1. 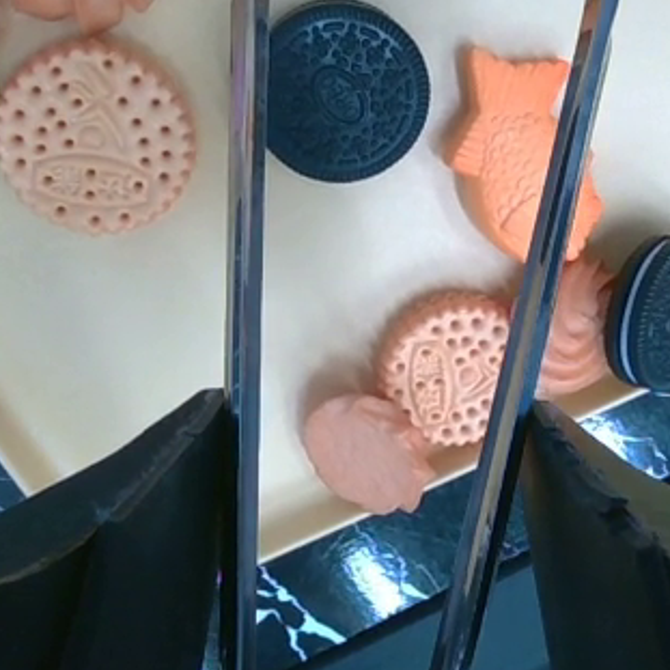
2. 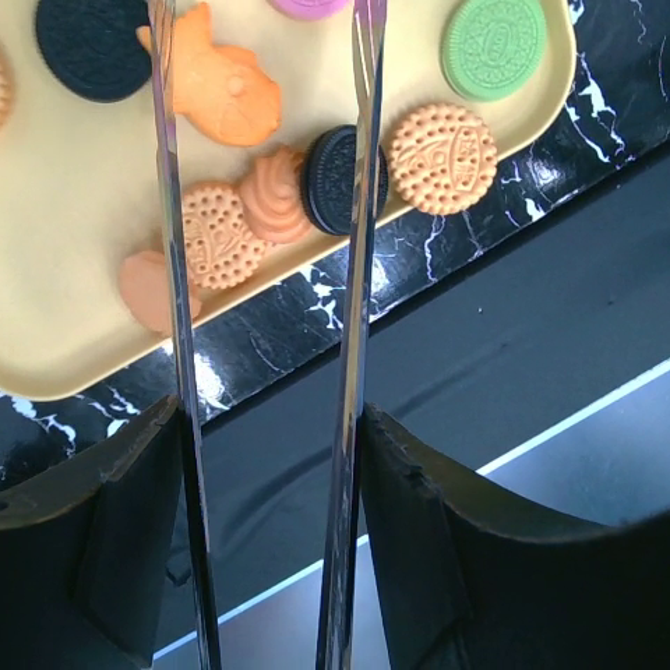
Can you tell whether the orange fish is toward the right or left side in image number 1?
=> right
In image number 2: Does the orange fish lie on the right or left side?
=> left
